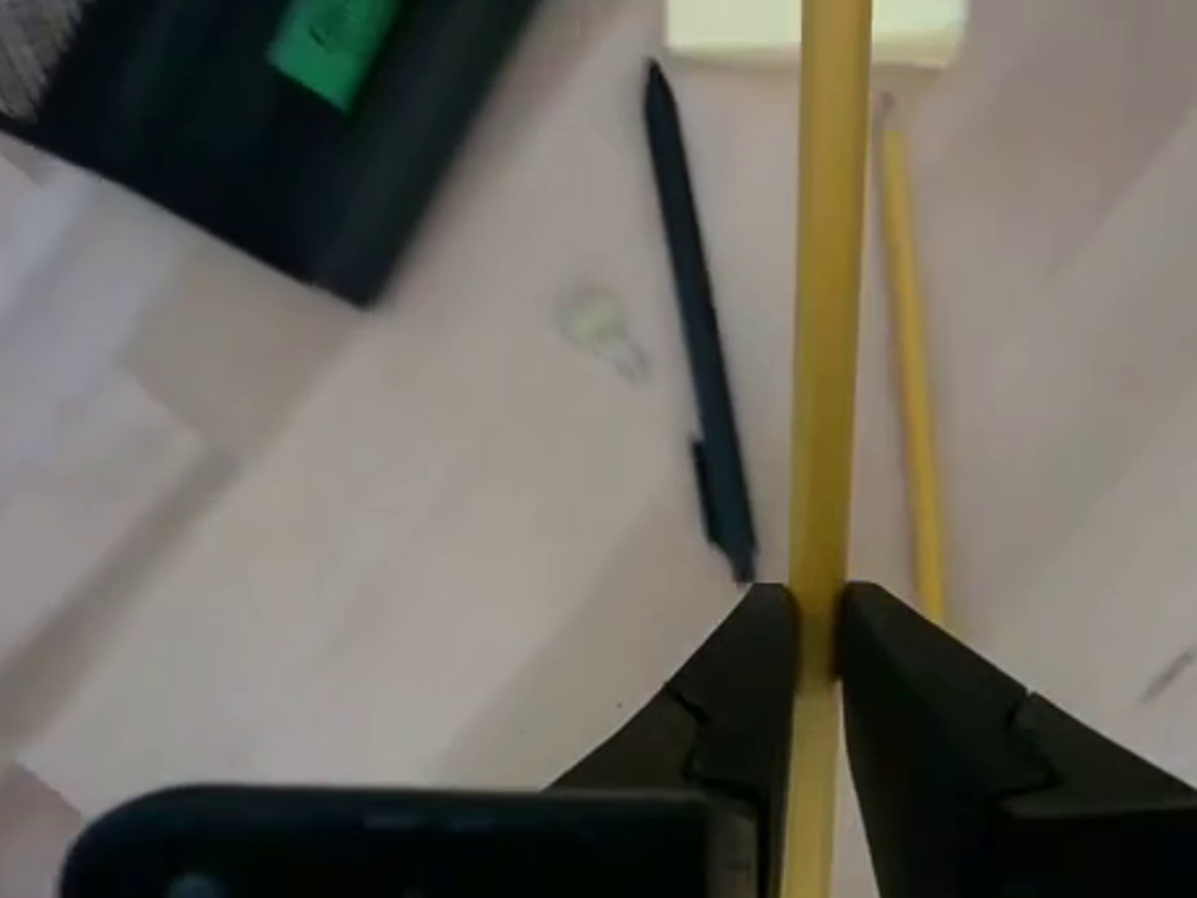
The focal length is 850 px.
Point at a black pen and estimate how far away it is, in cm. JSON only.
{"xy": [693, 311], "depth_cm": 22.8}
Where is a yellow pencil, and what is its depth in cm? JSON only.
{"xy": [823, 311], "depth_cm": 8.9}
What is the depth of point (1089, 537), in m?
0.24
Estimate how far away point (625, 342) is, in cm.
23.2
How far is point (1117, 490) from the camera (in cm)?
23.5
